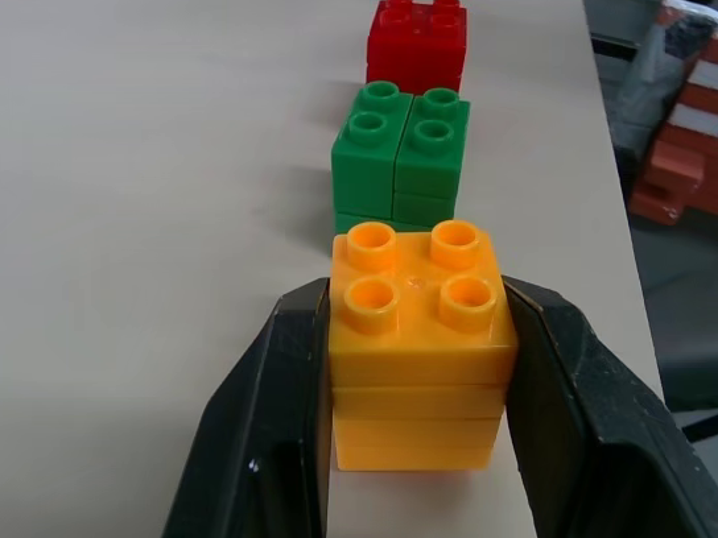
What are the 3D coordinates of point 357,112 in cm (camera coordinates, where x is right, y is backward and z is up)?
(-0.1, -13.4, 4.0)

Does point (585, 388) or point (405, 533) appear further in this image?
point (405, 533)

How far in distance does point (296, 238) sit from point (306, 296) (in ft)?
0.21

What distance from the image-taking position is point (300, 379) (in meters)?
0.07

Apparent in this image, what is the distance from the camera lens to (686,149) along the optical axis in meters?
1.13

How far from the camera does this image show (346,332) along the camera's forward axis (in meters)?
0.08

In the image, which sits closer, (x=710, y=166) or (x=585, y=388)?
(x=585, y=388)

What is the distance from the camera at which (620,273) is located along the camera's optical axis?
0.15 m

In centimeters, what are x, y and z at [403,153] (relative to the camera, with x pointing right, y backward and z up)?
(1.0, -12.2, 2.7)

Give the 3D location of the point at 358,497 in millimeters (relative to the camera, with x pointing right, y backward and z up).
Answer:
(0, -94, -42)

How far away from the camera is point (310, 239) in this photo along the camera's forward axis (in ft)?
0.50

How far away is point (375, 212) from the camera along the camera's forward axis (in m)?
0.13

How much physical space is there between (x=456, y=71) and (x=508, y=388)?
111 mm

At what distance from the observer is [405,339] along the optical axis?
8.2cm

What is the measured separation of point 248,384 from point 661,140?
1328 millimetres

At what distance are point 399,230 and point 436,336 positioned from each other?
58 millimetres

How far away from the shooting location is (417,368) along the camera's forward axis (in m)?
0.08

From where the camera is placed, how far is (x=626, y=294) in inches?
5.57

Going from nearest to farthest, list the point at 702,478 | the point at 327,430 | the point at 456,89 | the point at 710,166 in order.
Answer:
1. the point at 702,478
2. the point at 327,430
3. the point at 456,89
4. the point at 710,166

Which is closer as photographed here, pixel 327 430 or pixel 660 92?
pixel 327 430

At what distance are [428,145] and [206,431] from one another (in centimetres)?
8.1

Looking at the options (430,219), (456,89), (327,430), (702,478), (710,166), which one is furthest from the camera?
(710,166)

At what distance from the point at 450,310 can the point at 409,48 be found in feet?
0.36
